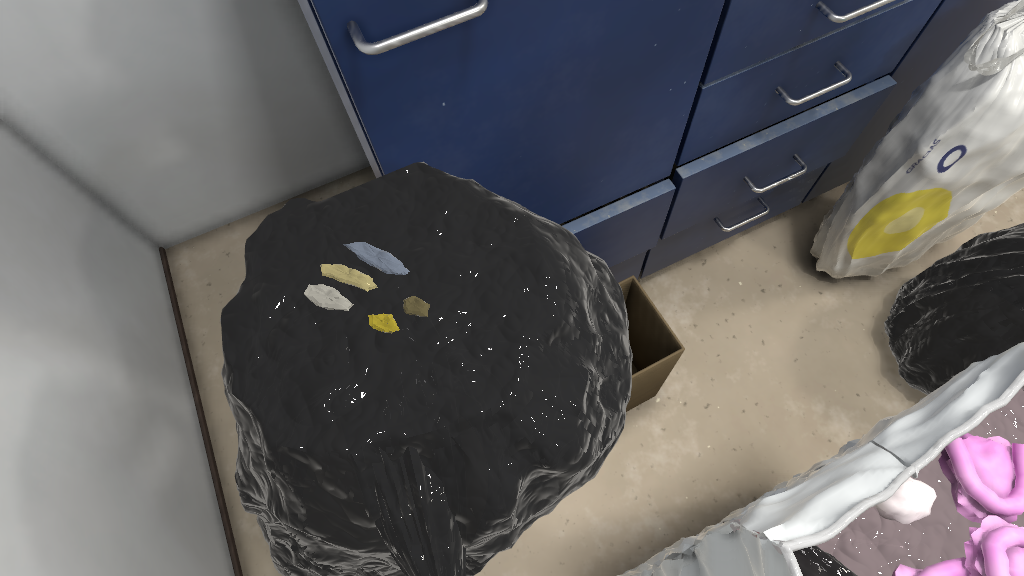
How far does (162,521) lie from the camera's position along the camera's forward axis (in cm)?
79.2

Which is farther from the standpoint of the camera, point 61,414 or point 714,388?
point 714,388

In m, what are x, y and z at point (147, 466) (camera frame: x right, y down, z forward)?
(-0.510, 0.250, 0.814)

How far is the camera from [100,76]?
2.799 ft

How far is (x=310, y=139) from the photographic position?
1124 mm

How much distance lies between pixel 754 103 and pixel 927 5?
0.23 meters

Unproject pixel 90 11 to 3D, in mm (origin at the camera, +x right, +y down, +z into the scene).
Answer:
(-563, -369, 778)

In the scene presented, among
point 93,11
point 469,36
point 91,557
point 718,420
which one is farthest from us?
point 718,420

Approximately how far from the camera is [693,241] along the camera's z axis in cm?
100.9

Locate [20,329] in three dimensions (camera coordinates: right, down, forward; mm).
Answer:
(-581, 49, 689)

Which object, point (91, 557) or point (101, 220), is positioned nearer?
point (91, 557)

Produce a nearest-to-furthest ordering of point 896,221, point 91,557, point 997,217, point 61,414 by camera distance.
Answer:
point 91,557
point 61,414
point 896,221
point 997,217

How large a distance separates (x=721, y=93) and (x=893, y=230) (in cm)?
43.4

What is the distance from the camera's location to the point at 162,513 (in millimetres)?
800

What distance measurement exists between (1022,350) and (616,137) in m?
0.40

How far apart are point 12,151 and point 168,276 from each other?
0.36 meters

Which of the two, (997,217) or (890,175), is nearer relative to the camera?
(890,175)

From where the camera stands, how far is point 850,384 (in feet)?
3.27

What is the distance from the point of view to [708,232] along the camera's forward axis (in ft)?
3.30

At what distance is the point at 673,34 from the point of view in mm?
535

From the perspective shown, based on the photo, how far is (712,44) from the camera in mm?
583

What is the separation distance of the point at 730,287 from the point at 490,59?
2.548 ft

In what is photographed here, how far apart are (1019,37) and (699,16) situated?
1.381 feet
